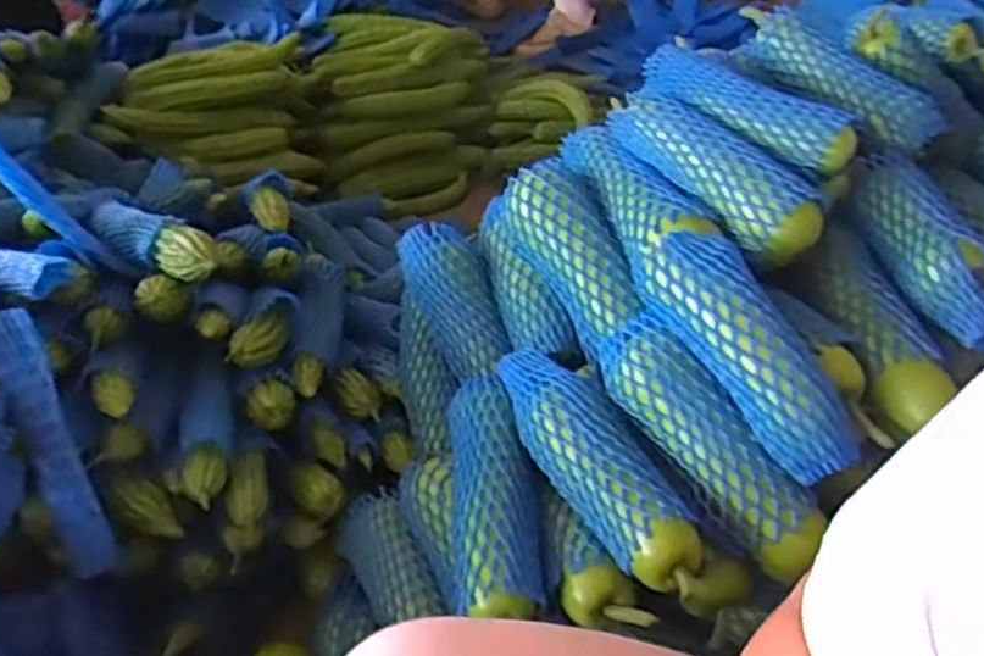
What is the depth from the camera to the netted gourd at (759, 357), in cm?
68.0
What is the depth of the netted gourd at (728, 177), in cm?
80.6
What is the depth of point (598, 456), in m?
0.682
